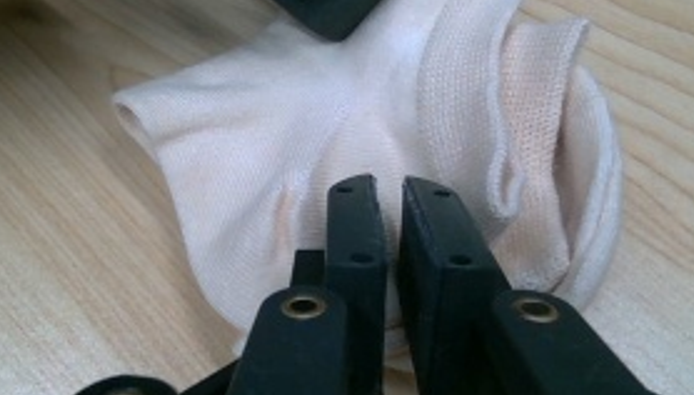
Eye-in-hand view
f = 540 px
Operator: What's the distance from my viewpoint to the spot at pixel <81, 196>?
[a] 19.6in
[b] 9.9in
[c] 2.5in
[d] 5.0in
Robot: d
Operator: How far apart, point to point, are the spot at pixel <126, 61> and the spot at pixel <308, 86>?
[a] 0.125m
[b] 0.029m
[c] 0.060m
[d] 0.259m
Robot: c
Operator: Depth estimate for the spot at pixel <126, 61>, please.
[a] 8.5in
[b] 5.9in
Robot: b
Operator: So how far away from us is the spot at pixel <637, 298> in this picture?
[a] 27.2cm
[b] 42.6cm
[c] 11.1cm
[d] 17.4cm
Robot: c
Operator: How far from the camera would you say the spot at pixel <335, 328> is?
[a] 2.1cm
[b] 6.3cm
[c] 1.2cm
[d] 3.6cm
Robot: b
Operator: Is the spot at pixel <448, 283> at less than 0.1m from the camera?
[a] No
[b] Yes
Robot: b
